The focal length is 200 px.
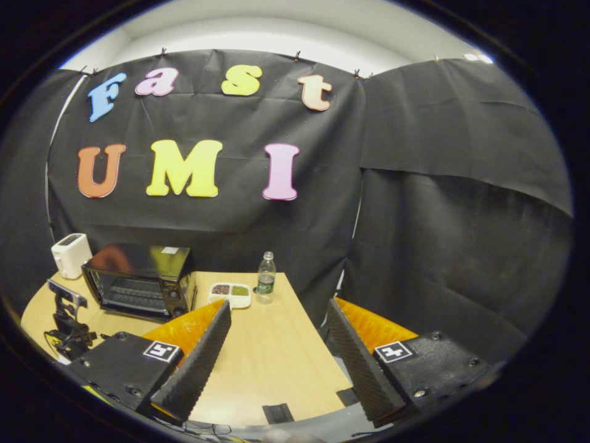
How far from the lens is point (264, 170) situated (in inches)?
34.79

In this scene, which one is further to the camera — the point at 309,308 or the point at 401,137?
the point at 309,308

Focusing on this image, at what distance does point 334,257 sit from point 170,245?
0.863 metres

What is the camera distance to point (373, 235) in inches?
35.30

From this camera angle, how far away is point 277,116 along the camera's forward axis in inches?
33.26

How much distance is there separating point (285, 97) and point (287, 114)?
0.397ft

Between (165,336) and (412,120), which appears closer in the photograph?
(165,336)

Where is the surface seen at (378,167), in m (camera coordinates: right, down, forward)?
(0.407, -0.293, 0.866)

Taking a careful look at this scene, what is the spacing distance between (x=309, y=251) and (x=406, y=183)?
61.2 centimetres

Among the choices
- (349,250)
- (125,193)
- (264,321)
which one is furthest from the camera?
(349,250)

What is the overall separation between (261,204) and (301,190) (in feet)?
0.677

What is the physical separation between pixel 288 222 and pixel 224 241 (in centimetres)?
33.0

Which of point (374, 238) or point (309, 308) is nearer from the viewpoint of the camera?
point (374, 238)

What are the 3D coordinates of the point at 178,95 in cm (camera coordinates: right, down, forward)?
(-55.8, -72.8, 67.1)

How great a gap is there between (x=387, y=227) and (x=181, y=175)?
3.155 ft

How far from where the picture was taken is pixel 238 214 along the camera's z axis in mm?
890

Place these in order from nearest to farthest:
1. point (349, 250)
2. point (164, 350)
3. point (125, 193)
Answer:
point (164, 350), point (125, 193), point (349, 250)

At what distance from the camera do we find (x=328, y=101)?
897 mm

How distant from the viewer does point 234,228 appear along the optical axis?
89.6cm

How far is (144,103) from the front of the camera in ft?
1.996

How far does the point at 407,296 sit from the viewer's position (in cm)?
63.2

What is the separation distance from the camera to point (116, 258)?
0.419 meters

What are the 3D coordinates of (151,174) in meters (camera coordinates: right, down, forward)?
(-0.662, -0.257, 0.730)
